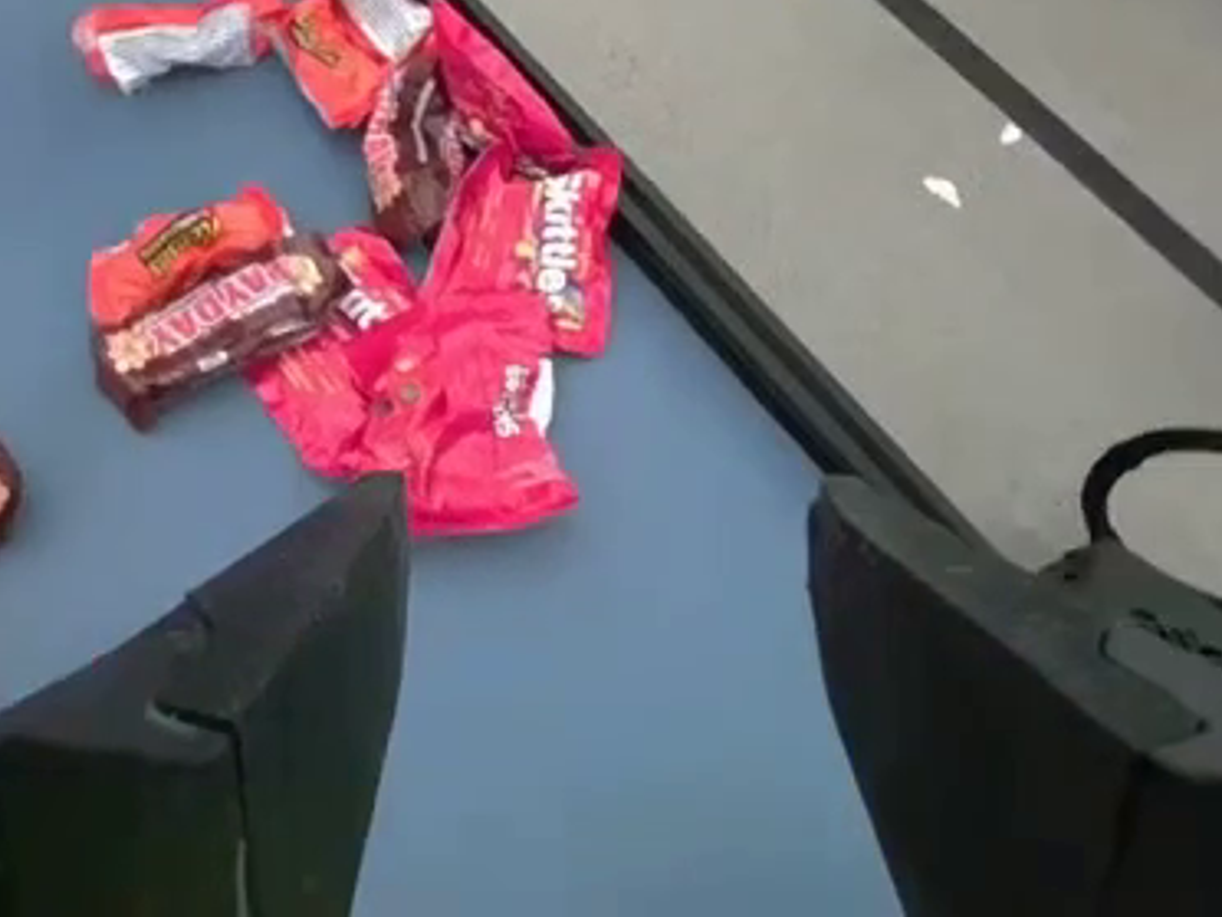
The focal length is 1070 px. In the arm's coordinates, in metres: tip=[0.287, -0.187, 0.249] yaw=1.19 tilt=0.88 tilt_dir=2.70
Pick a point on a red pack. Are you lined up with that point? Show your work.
Red pack: pixel (523, 238)
Going straight down, the gripper lands at: (496, 797)
Gap right in the image ≈ 0.007 m
Gap up in the image ≈ 0.190 m
Image right, in the arm's axes = (cos(yaw), sin(yaw)) = (cos(1.19), sin(1.19)) = (0.372, 0.928)
Image up, in the arm's axes = (-sin(yaw), cos(yaw)) = (-0.928, 0.372)
Move = gap right · image right + gap up · image up = 0.007 · (0.372, 0.928) + 0.190 · (-0.928, 0.372) = (-0.174, 0.077) m
Goal = tip + move = (0.287, -0.187) + (-0.174, 0.077) = (0.113, -0.110) m
Length of the move = √((-0.174)² + 0.077²) = 0.190 m
Lined up (within 0.02 m)? 0.190 ≥ 0.02, so no
